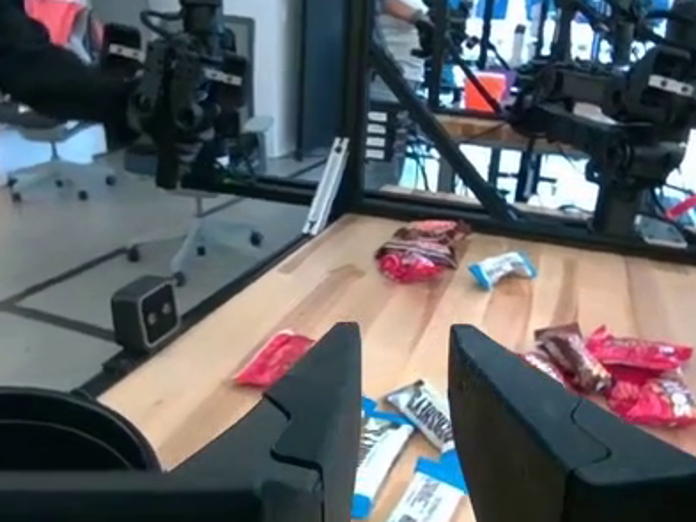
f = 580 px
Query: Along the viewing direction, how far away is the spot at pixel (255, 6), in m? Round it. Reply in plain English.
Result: Measured from the camera, the spot at pixel (255, 6) is 4.11 m away.
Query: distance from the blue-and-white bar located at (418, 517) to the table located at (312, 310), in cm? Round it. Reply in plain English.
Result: The 3D distance between the blue-and-white bar located at (418, 517) and the table located at (312, 310) comes to 26 cm.
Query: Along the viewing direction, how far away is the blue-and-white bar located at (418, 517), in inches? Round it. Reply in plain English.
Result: In this image, the depth of the blue-and-white bar located at (418, 517) is roughly 12 in.
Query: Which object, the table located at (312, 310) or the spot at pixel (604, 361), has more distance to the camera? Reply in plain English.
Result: Comparing the spot at pixel (604, 361) and the table located at (312, 310), the more distant object is the table located at (312, 310).
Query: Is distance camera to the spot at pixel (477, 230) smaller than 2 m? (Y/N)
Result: Y
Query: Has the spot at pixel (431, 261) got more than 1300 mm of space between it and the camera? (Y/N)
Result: N
